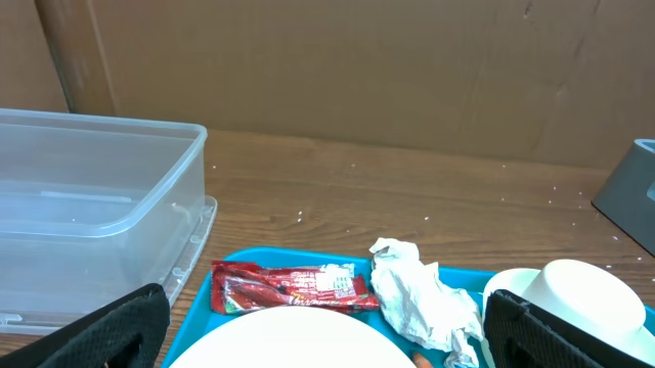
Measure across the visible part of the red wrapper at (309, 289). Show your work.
Real span ≈ 13.7 cm
Edges: (212, 286), (371, 291)
Apparent span = √((371 − 212)² + (291 − 286)²) = 159 px
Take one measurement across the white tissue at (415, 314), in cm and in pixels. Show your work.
Real span ≈ 5.6 cm
Edges: (398, 332), (445, 285)
Apparent span = √((445 − 398)² + (332 − 285)²) = 66 px
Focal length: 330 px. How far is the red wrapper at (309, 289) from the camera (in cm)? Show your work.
Depth = focal length × real span ÷ apparent span = 330 × 13.7 ÷ 159 = 28.4 cm
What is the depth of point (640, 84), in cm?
54.1
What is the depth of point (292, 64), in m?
0.555
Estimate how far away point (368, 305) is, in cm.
28.0
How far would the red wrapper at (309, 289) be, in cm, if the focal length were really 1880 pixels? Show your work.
Depth = focal length × real span ÷ apparent span = 1880 × 13.7 ÷ 159 = 162.0 cm
